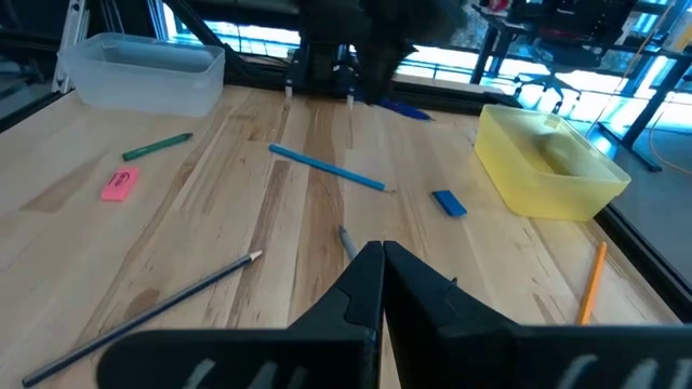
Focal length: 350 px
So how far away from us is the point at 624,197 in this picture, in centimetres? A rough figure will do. Roughly 225 cm
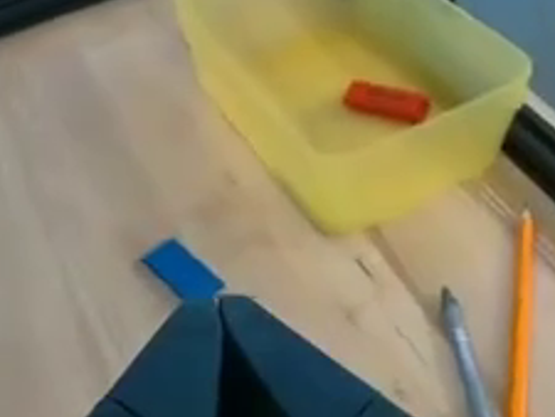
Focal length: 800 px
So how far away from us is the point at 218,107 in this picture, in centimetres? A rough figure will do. Roughly 51 cm
